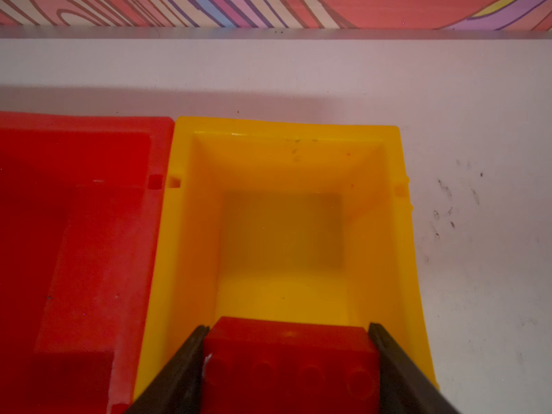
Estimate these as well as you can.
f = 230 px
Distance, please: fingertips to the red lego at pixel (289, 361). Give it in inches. 0.8
